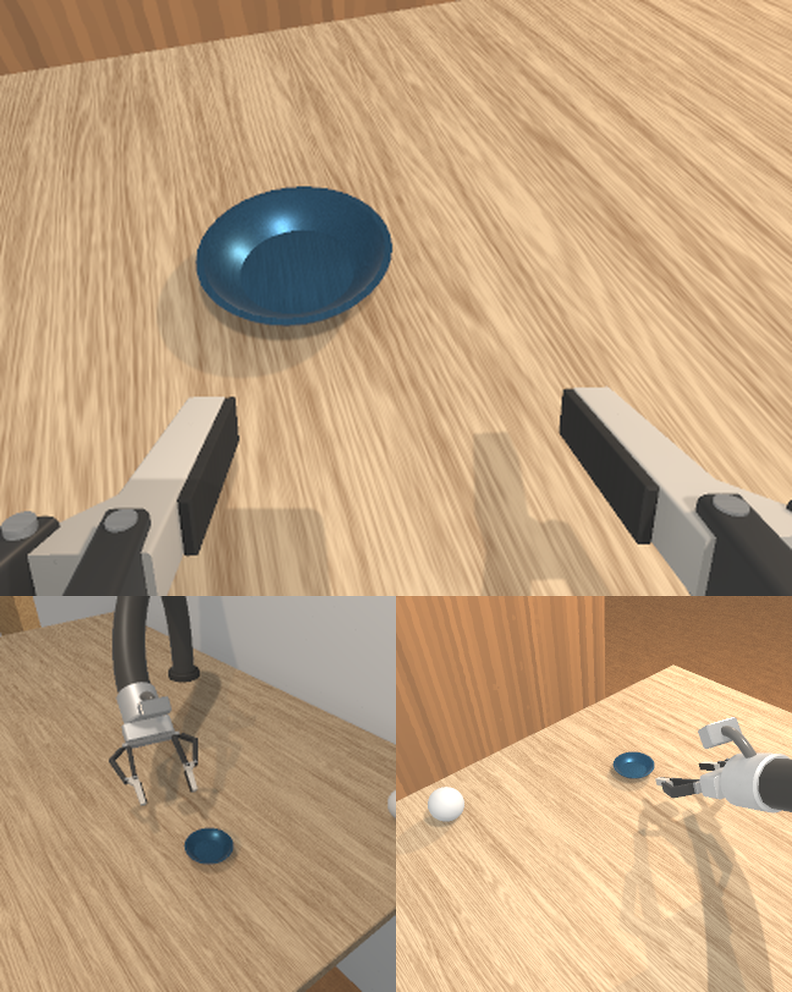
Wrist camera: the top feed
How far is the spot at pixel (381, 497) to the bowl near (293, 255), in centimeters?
It comes to 10.6 cm.
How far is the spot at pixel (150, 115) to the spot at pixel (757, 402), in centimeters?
It comes to 31.5 cm.
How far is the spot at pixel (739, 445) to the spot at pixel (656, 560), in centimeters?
It comes to 5.0 cm.
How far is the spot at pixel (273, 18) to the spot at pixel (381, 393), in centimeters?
It comes to 58.6 cm.
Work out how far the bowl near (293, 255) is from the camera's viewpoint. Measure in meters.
I'd say 0.228 m.
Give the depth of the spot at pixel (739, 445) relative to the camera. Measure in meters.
0.183 m or so.
